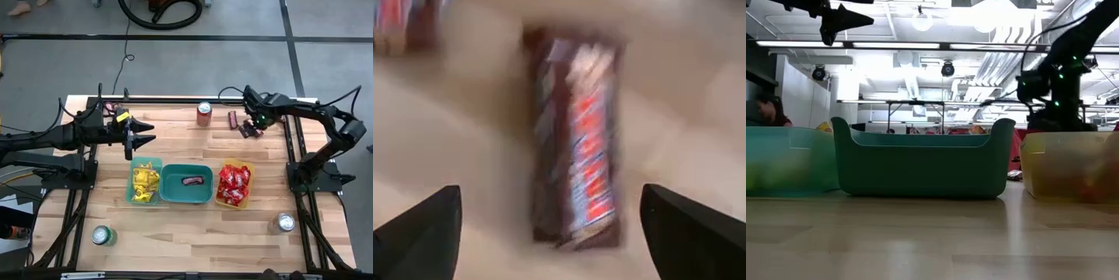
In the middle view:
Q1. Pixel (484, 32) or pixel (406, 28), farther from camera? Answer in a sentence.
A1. Of pixel (484, 32) and pixel (406, 28), the one sitting further away is pixel (484, 32).

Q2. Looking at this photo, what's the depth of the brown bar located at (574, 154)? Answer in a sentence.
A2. The brown bar located at (574, 154) has a depth from the camera of 0.15 m.

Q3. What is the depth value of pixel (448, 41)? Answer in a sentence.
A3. Along the camera's viewing axis, pixel (448, 41) is 0.15 m out.

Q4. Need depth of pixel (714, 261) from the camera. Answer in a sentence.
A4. Seen from the camera, pixel (714, 261) lies at a depth of 0.08 m.

